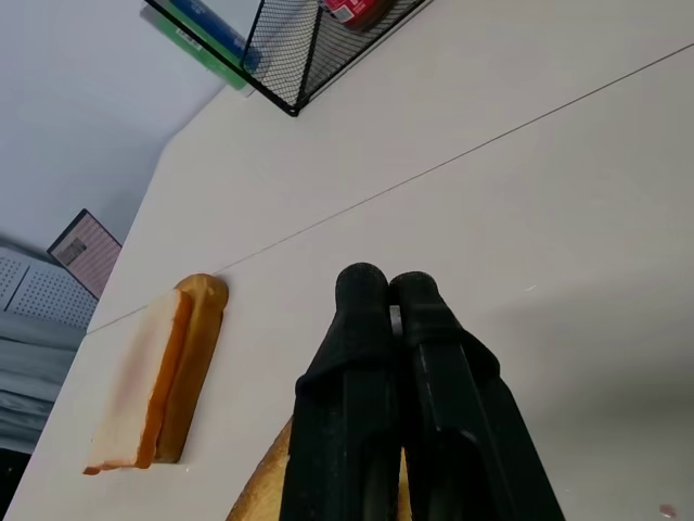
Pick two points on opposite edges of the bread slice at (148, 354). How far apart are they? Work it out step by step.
Physical size ~ 12.6 cm
Edges: (118, 466), (166, 293)
Apparent size = sqrt((166 - 118)**2 + (466 - 293)**2) = 180 px
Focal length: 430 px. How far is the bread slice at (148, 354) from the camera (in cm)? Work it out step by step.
Depth = focal length * physical size / apparent size = 430 * 12.6 / 180 = 30.1 cm
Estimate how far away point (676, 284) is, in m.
0.13
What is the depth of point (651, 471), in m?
0.11
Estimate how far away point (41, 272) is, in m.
1.26
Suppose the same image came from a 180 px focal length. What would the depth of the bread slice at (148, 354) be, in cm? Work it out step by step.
Depth = focal length * physical size / apparent size = 180 * 12.6 / 180 = 12.6 cm
